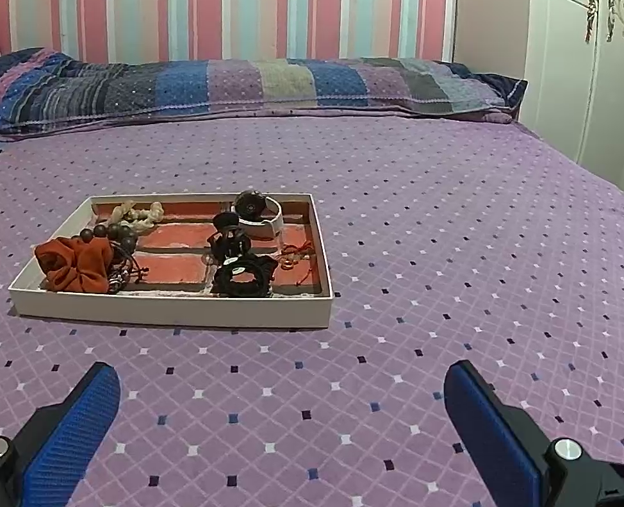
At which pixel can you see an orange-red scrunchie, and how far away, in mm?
(75, 262), 346 mm

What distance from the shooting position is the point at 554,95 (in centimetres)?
129.6

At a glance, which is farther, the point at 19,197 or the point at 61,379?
the point at 19,197

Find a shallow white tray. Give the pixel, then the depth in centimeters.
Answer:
(170, 310), 34.2 centimeters

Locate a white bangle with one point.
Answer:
[269, 222]

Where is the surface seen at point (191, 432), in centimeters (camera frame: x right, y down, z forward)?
(-8.4, 12.9, 25.3)

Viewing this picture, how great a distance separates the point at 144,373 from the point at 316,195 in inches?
16.26

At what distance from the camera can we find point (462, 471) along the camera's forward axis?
235mm

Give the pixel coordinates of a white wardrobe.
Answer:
(605, 27)

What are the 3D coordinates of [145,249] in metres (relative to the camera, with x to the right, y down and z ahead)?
(-0.209, -0.006, 0.467)

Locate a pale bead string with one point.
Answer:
[136, 214]

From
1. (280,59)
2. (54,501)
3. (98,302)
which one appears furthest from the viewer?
(280,59)

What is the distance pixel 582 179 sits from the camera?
33.61 inches

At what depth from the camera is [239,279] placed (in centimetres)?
42.9

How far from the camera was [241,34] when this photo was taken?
61.94 inches

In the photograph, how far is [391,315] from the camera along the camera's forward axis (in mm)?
389

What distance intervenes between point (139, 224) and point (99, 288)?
0.535 feet

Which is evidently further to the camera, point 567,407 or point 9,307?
point 9,307

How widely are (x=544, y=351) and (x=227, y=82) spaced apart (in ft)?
3.604

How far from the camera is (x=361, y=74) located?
121.6cm

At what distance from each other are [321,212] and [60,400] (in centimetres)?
43.1

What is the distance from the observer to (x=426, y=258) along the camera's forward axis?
1.605 feet
